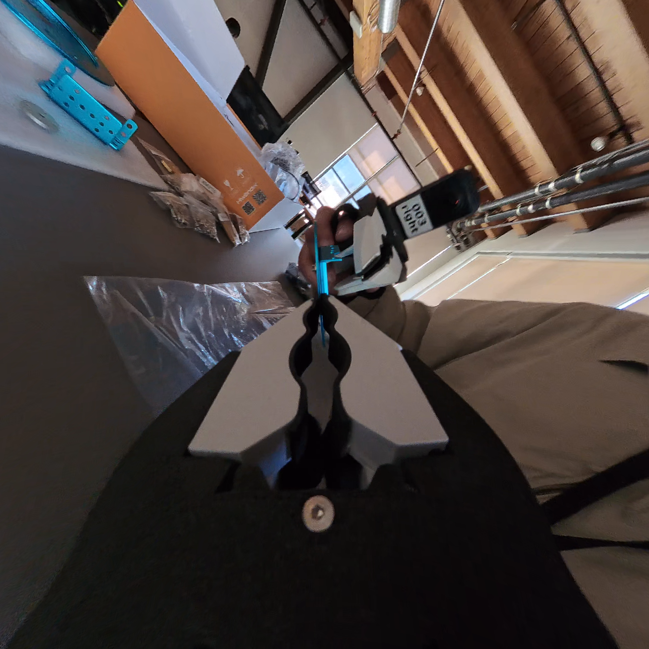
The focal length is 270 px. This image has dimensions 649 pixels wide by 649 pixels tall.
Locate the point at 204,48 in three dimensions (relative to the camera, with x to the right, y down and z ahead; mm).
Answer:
(-264, -607, 599)

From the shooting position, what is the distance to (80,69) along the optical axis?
25.1 cm

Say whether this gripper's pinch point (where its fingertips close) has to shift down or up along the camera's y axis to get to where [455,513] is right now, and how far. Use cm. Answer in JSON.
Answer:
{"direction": "down", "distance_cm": 4.9}

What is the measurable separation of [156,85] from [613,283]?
3446 millimetres

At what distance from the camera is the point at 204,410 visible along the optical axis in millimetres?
74

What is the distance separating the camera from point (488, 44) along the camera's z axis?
283.6cm

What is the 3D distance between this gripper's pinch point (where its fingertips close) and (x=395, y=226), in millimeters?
187

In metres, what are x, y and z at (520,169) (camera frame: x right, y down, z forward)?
(2.894, -2.281, 4.016)

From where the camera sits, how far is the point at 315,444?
0.777 feet

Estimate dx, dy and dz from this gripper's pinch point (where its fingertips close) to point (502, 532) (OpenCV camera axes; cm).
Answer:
(3.3, 5.3, -10.2)

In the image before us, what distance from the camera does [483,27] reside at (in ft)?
9.198

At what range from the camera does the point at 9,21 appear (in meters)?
0.210

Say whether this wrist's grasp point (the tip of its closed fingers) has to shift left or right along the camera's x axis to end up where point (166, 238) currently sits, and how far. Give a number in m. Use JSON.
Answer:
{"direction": "left", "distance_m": 0.140}

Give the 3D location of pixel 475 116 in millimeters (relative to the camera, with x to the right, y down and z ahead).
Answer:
(2214, -3041, 3986)

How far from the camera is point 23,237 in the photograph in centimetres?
13.6

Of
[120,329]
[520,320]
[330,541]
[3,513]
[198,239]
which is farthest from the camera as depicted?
[520,320]

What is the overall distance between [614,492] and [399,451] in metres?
0.271

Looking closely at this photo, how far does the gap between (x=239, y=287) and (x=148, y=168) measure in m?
0.155

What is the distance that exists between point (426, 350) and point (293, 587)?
0.424 metres

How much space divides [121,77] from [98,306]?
431 mm

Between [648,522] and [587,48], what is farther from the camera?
[587,48]

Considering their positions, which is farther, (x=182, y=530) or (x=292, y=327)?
(x=292, y=327)

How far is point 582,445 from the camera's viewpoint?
244 mm

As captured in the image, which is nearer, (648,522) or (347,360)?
(347,360)

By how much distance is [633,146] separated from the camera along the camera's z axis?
7.748 ft

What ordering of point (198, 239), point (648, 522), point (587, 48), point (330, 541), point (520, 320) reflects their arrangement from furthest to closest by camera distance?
1. point (587, 48)
2. point (520, 320)
3. point (198, 239)
4. point (648, 522)
5. point (330, 541)

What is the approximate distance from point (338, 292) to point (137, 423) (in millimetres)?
139
